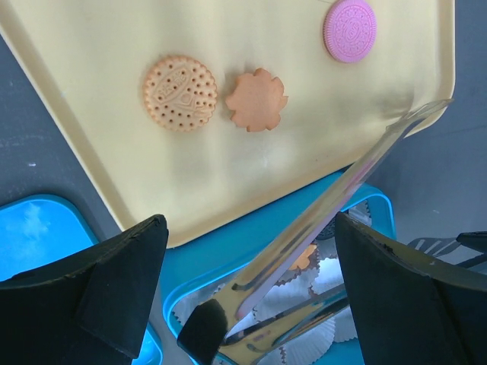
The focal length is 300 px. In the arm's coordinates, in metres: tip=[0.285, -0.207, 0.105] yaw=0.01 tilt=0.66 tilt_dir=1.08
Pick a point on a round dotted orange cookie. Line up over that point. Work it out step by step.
Round dotted orange cookie: at (179, 87)
Spot straight below the gripper: (210, 176)
Gap right in the image ~ -0.020 m
Gap up in the image ~ 0.065 m
Image right, in the arm's axes = (cos(yaw), sin(yaw)) = (cos(0.01), sin(0.01)) = (1.000, 0.010)
Image up, in the arm's axes = (-sin(yaw), cos(yaw)) = (-0.010, 1.000)
Move = gap right * image right + gap up * image up = -0.020 * (1.000, 0.010) + 0.065 * (-0.010, 1.000) = (-0.021, 0.065) m
Target = tip + move = (0.285, -0.207) + (-0.021, 0.065) = (0.264, -0.142) m
Distance to move = sqrt((-0.021)**2 + 0.065**2) = 0.068 m
Already lined up (within 0.02 m)? 0.068 >= 0.02, so no
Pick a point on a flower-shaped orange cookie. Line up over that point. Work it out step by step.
Flower-shaped orange cookie: at (257, 99)
Spot straight below the gripper: (210, 176)
Gap right in the image ~ 0.033 m
Gap up in the image ~ 0.057 m
Image right, in the arm's axes = (cos(yaw), sin(yaw)) = (cos(0.01), sin(0.01)) = (1.000, 0.010)
Image up, in the arm's axes = (-sin(yaw), cos(yaw)) = (-0.010, 1.000)
Move = gap right * image right + gap up * image up = 0.033 * (1.000, 0.010) + 0.057 * (-0.010, 1.000) = (0.032, 0.057) m
Target = tip + move = (0.285, -0.207) + (0.032, 0.057) = (0.317, -0.150) m
Distance to move = sqrt(0.032**2 + 0.057**2) = 0.065 m
Already lined up (within 0.02 m)? 0.065 >= 0.02, so no
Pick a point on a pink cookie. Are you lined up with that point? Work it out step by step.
Pink cookie: at (351, 23)
Spot straight below the gripper: (210, 176)
Gap right in the image ~ 0.109 m
Gap up in the image ~ 0.111 m
Image right, in the arm's axes = (cos(yaw), sin(yaw)) = (cos(0.01), sin(0.01)) = (1.000, 0.010)
Image up, in the arm's axes = (-sin(yaw), cos(yaw)) = (-0.010, 1.000)
Move = gap right * image right + gap up * image up = 0.109 * (1.000, 0.010) + 0.111 * (-0.010, 1.000) = (0.108, 0.112) m
Target = tip + move = (0.285, -0.207) + (0.108, 0.112) = (0.393, -0.095) m
Distance to move = sqrt(0.108**2 + 0.112**2) = 0.156 m
Lined up (within 0.02 m)? 0.156 >= 0.02, so no
